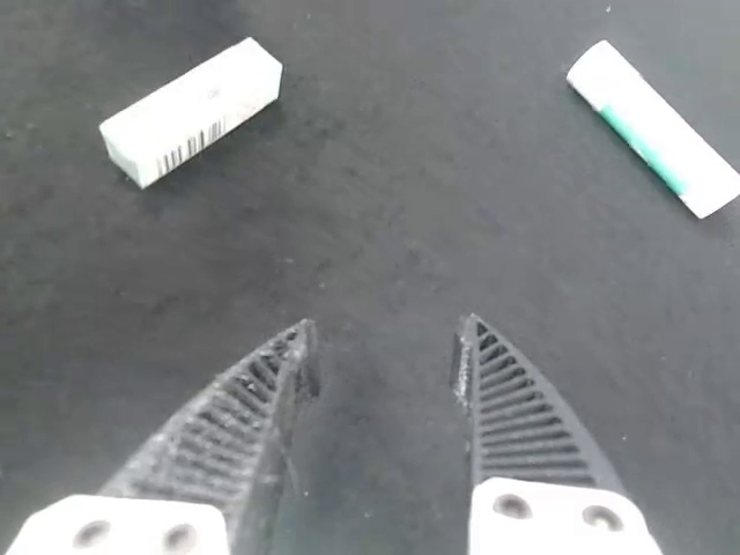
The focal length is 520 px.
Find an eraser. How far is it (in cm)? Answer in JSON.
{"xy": [193, 112], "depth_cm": 16.0}
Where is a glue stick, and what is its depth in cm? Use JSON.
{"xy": [653, 128], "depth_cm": 20.9}
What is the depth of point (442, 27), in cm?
22.3
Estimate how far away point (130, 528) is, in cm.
7.3
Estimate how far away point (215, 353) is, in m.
0.146
